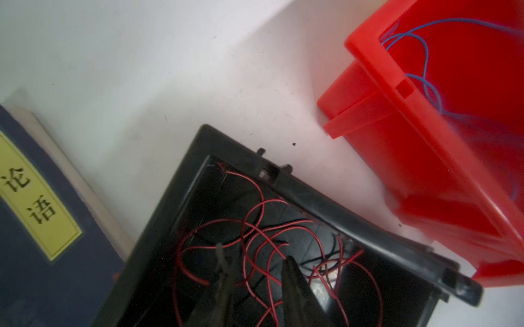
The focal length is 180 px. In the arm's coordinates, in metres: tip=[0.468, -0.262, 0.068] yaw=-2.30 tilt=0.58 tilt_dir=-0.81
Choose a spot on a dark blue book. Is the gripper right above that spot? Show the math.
Dark blue book: at (42, 226)
Spot straight below the gripper: (255, 235)
Error right in the picture ≈ -0.154 m
Error up in the picture ≈ 0.011 m
Picture right, in the arm's axes = (cos(yaw), sin(yaw)) = (cos(-2.30), sin(-2.30)) = (-0.666, -0.746)
Picture up, in the arm's axes = (-sin(yaw), cos(yaw)) = (0.746, -0.666)
Move = error right × picture right + error up × picture up = -0.154 × (-0.666, -0.746) + 0.011 × (0.746, -0.666) = (0.111, 0.108) m
Target = tip + move = (0.468, -0.262) + (0.111, 0.108) = (0.579, -0.154) m
Distance to move = √(0.111² + 0.108²) = 0.155 m
Lined up (within 0.02 m)? 0.155 ≥ 0.02, so no
